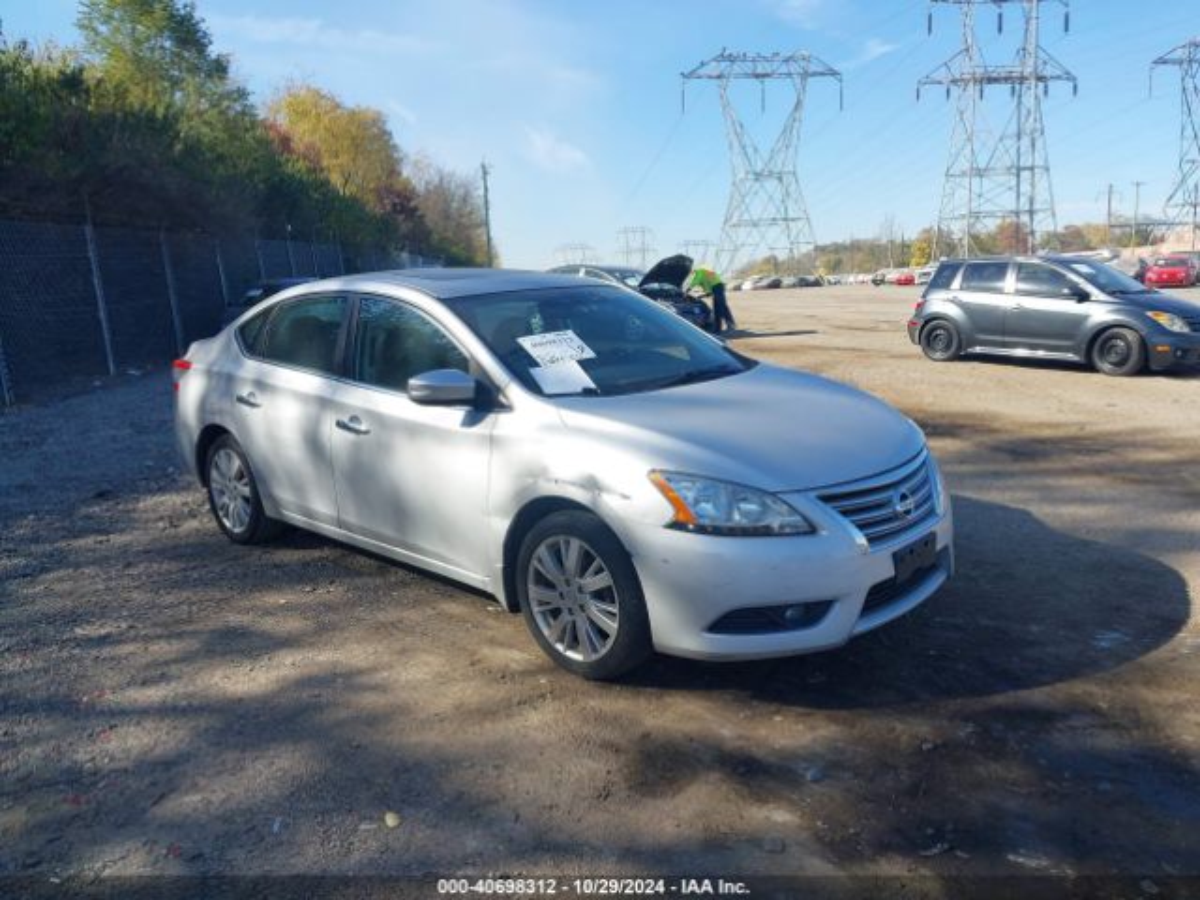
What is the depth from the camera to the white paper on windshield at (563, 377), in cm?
425.8
